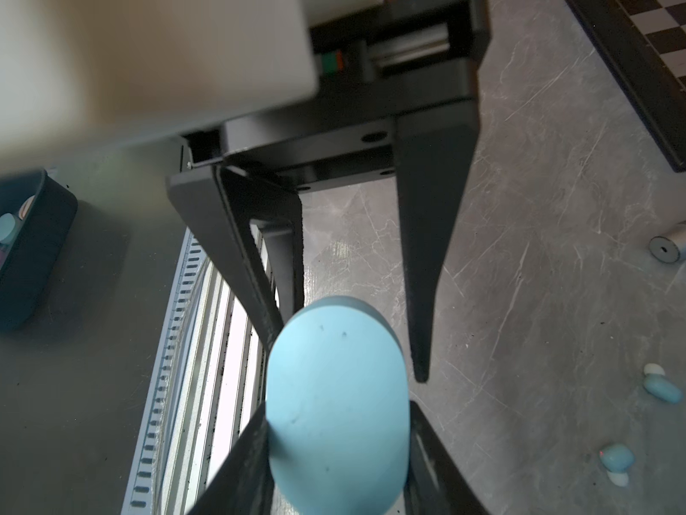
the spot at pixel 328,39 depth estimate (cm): 7.3
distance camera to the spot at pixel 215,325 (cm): 35.0
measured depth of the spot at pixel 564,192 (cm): 32.2
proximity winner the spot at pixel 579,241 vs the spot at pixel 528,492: spot at pixel 528,492
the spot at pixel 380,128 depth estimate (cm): 7.4
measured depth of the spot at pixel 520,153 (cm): 35.1
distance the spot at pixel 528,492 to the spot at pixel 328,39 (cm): 31.8
